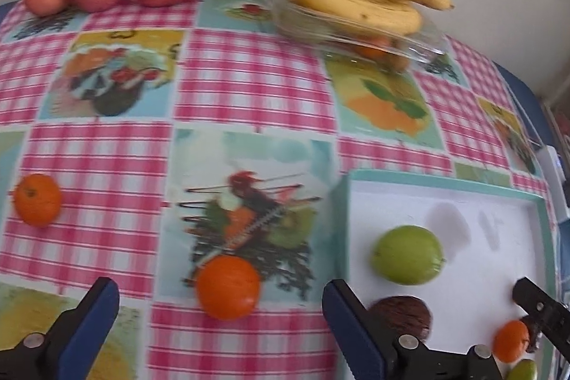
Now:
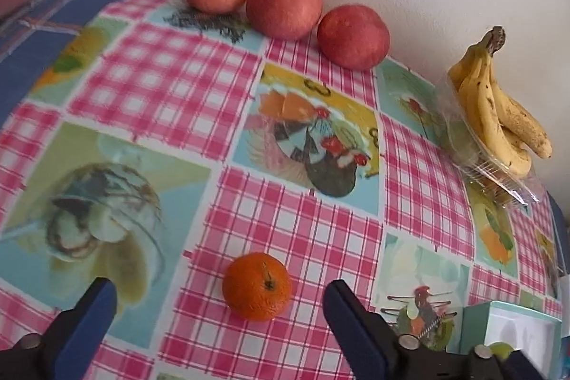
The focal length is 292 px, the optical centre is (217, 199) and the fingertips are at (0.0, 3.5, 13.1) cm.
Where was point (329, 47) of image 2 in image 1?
out of view
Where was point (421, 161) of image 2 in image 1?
[241, 53]
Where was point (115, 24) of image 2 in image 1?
out of view
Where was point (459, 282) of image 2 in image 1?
[312, 161]
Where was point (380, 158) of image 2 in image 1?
[177, 67]
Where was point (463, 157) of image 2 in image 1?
[304, 34]
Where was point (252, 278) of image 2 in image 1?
[20, 194]
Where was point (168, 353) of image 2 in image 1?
[0, 266]
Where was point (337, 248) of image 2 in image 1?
[120, 156]
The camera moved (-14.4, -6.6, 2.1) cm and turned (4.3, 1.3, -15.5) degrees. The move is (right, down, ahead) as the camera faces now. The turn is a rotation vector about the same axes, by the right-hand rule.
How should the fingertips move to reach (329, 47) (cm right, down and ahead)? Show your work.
In image 1: out of view, so can't triangulate
Estimated depth ≈ 24.5 cm
Right of the camera ≈ 11.0 cm
Down from the camera ≈ -15.0 cm
Offset = (right, down, depth) - fingertips = (11.0, -15.0, 24.5) - (0.0, 3.5, 13.1) = (11.0, -18.5, 11.4) cm
Between the fingers? no
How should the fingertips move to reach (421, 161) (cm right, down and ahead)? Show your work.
In image 1: (241, 53)
Lens distortion: too large to triangulate
Estimated depth ≈ 22.3 cm
Right of the camera ≈ 19.0 cm
Down from the camera ≈ -3.6 cm
Offset = (right, down, depth) - fingertips = (19.0, -3.6, 22.3) - (0.0, 3.5, 13.1) = (19.0, -7.1, 9.2) cm
Between the fingers? no
